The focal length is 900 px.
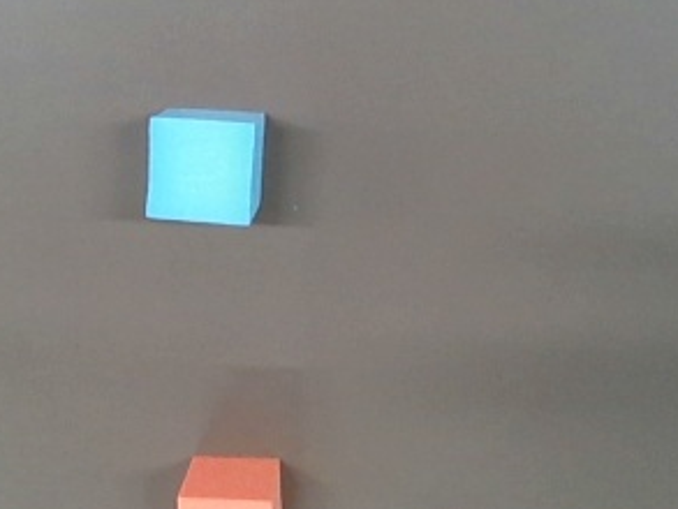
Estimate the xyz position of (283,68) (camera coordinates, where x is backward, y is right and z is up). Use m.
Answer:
(-0.551, -0.035, 0.116)

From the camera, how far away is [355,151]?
22.21 inches

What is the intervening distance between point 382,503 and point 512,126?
26.8cm

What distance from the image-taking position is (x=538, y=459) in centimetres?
61.6

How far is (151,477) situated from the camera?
624 millimetres

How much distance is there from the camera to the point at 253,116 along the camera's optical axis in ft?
1.79

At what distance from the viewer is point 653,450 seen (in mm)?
613

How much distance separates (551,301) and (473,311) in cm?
4.9

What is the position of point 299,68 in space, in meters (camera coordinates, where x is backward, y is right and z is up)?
(-0.551, -0.025, 0.116)

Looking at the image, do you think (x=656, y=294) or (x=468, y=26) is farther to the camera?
(x=656, y=294)

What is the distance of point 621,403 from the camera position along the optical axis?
0.60 meters

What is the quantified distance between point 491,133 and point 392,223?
0.08 meters

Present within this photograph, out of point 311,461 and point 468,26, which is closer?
point 468,26

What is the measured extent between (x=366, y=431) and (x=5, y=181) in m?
0.29

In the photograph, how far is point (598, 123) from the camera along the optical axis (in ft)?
1.83

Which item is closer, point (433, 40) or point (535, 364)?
point (433, 40)

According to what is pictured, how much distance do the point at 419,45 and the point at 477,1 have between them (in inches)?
1.66

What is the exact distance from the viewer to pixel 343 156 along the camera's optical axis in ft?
1.85

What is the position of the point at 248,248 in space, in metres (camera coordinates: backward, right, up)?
(-0.581, -0.060, 0.004)

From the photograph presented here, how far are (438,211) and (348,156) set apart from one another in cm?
6.7

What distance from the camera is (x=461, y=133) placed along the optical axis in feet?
1.84
